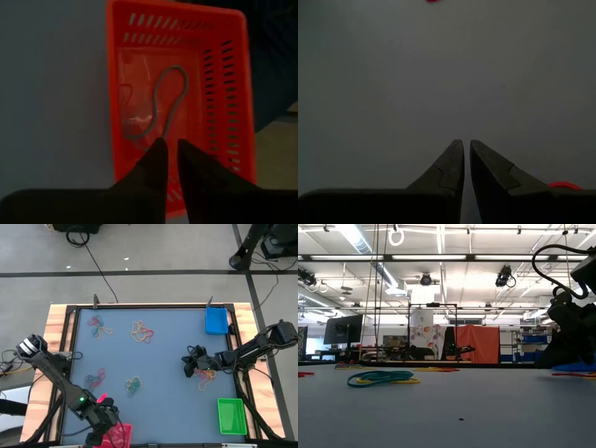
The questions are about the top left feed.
Now find how far pixel (51,143) is from pixel (29,130). In cm, please. Round it. Return JSON.
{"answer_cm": 2}

Quick check: how far is pixel (88,65) from pixel (172,105) (cm)? Round it. Return JSON.
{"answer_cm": 8}

Is pixel (62,24) out past 10cm from the camera? Return JSON.
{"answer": true}

Could you estimate how far pixel (172,105) is from the camera (cm)? Round it. Return JSON.
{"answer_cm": 18}

i need the depth for pixel (29,130)
In cm, please. Round it. Return JSON.
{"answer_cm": 17}

Please report the distance between the lens and pixel (51,143). In cm, please. Round it. Return JSON.
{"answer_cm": 18}

What distance is pixel (88,65) from the camera at (cm)? Round it. Return JSON.
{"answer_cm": 18}

